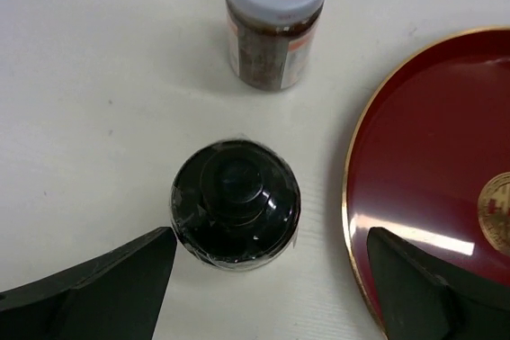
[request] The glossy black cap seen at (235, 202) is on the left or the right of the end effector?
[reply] left
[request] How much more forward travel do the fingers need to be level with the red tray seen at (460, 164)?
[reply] approx. 11.7cm
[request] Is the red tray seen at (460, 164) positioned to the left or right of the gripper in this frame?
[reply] right
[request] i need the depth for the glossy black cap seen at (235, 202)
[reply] approx. 11.9cm
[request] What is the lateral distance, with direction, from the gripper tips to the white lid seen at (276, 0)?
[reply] 0.2cm right
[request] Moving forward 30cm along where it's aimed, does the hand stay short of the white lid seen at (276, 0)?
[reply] no
